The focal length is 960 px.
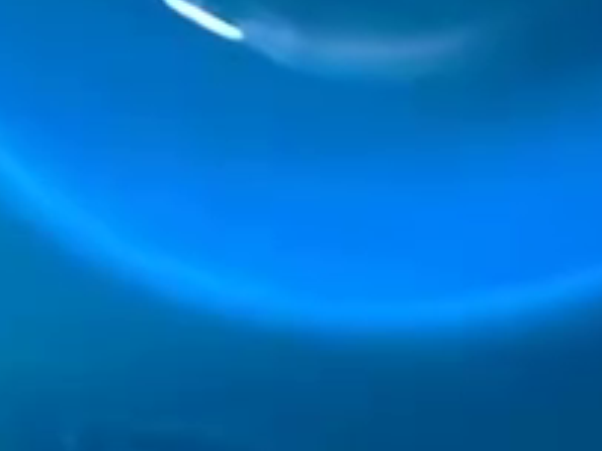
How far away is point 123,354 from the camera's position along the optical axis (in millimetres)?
56

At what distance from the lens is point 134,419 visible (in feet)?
0.188

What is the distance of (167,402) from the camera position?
0.185 ft

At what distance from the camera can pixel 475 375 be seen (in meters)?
0.053

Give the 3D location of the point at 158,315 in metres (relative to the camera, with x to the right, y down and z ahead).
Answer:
(-0.008, 0.005, 0.055)

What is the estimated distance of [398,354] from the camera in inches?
2.09

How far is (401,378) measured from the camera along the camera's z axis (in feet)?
0.176

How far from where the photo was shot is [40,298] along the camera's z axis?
0.055 metres

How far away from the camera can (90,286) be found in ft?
0.180

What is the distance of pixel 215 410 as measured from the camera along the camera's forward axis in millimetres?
56
